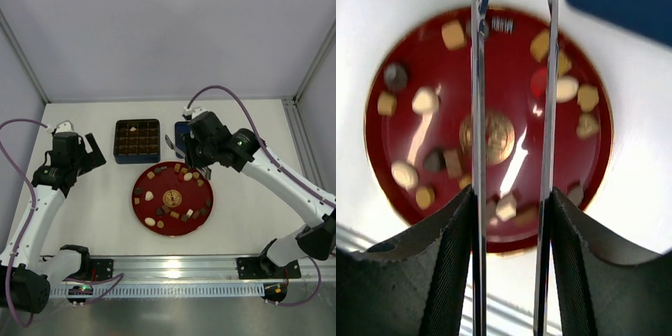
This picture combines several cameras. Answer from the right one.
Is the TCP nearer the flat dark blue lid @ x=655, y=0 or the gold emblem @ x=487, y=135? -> gold emblem
